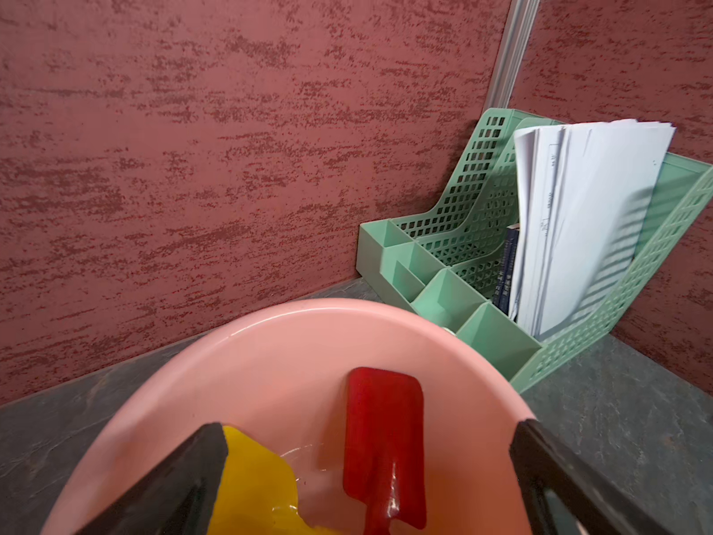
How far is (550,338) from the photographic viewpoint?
0.404 metres

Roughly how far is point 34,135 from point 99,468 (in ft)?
0.917

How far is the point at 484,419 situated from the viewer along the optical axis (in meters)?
0.178

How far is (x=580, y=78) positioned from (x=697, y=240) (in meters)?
0.288

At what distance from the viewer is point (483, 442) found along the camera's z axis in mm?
177

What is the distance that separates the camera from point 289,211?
1.450 feet

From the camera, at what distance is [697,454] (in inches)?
13.54

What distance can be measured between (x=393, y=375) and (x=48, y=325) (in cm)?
37.7

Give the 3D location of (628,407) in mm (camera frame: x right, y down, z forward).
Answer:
(367, 175, 388)

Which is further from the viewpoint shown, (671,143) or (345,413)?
(671,143)

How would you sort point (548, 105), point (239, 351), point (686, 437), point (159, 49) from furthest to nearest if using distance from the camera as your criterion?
1. point (548, 105)
2. point (686, 437)
3. point (159, 49)
4. point (239, 351)

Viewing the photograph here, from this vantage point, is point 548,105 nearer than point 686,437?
No

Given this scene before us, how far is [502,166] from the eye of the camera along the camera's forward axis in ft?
1.694

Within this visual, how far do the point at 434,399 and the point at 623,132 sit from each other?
37.4cm

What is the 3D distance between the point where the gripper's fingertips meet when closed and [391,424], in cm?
13.8

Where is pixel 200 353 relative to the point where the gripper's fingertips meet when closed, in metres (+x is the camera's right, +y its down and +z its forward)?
(-0.092, -0.004, 0.080)

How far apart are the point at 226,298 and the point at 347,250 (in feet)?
0.706

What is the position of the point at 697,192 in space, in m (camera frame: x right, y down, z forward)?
(0.404, -0.083, 0.337)

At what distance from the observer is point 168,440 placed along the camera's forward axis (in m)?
0.162

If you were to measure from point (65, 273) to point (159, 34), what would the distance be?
24.1 cm

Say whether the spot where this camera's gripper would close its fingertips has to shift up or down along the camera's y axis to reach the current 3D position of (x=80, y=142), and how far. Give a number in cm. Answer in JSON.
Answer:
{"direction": "up", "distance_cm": 15.5}

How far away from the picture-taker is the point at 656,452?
1.125 feet

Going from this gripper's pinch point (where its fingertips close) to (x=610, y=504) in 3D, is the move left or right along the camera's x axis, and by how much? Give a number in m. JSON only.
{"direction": "right", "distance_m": 0.048}

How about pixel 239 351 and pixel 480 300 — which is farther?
pixel 480 300

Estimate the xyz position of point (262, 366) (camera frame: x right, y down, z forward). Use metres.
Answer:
(-0.063, 0.063, 0.208)

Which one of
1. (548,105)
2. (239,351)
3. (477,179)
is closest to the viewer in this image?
(239,351)

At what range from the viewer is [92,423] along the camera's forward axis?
12.60 inches
